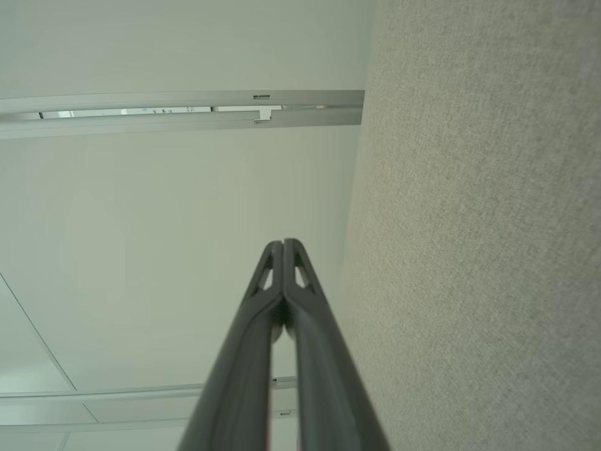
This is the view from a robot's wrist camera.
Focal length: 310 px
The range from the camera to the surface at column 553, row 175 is 14.4 cm.
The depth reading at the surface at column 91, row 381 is 103.6 cm.
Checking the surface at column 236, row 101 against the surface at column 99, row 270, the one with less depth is the surface at column 236, row 101.
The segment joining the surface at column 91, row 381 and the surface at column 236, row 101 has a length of 110.6 cm.
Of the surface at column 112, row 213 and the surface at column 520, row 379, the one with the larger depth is the surface at column 112, row 213.
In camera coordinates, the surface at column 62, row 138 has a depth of 63.7 cm.
